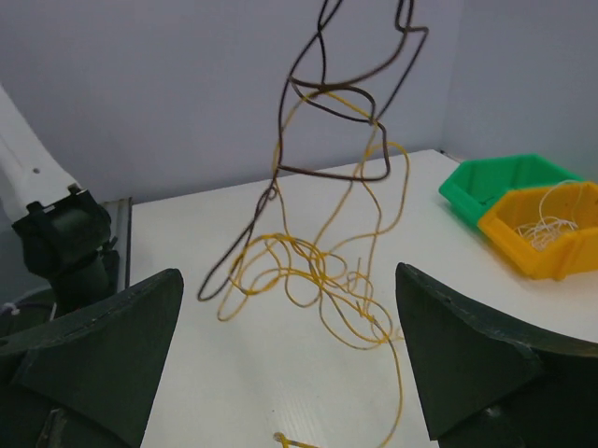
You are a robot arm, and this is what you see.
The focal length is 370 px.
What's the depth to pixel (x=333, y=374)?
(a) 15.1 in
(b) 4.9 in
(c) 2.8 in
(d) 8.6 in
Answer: (a) 15.1 in
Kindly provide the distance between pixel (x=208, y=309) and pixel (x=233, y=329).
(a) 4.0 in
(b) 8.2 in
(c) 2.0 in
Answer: (c) 2.0 in
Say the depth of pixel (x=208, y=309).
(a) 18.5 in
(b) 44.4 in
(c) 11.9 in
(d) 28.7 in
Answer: (a) 18.5 in
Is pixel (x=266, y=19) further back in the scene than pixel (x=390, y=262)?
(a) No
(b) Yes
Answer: (b) Yes
